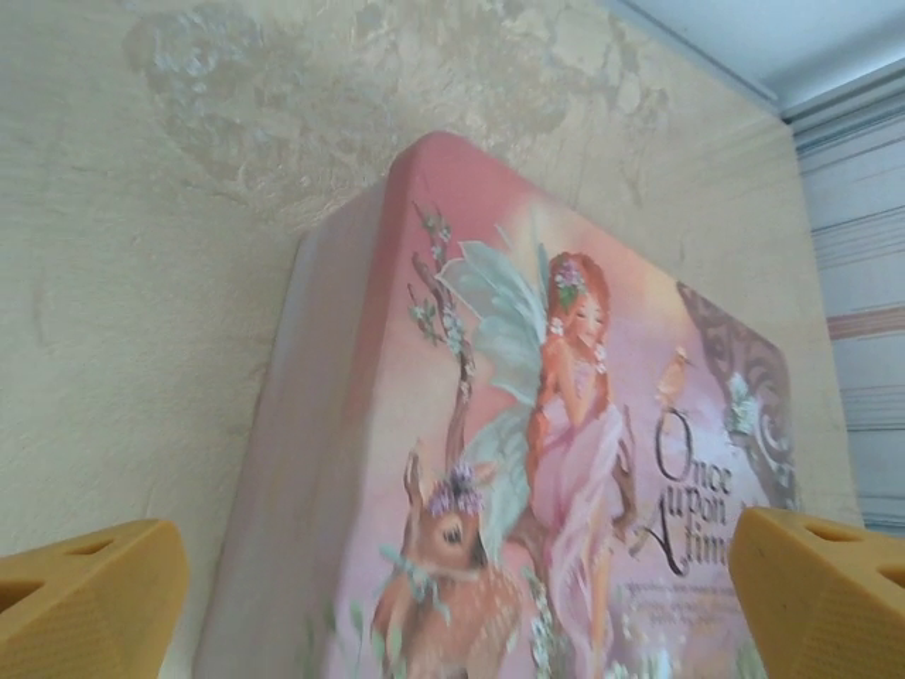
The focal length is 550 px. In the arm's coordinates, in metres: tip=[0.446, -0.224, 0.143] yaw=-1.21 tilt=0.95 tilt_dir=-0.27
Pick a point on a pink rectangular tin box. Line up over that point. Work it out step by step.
Pink rectangular tin box: pixel (538, 425)
Where the gripper would land: (330, 523)
Offset right in the image ≈ 0.061 m
Offset up in the image ≈ 0.026 m
Image right, in the arm's axes = (cos(yaw), sin(yaw)) = (cos(-1.21), sin(-1.21)) = (0.353, -0.936)
Image up, in the arm's axes = (-sin(yaw), cos(yaw)) = (0.936, 0.353)
Move = offset right × image right + offset up × image up = 0.061 × (0.353, -0.936) + 0.026 × (0.936, 0.353) = (0.046, -0.048) m
Target = tip + move = (0.446, -0.224) + (0.046, -0.048) = (0.492, -0.272) m
Length of the move = √(0.046² + (-0.048)²) = 0.066 m
Lined up to begin with (within 0.02 m)? 0.066 ≥ 0.02, so no
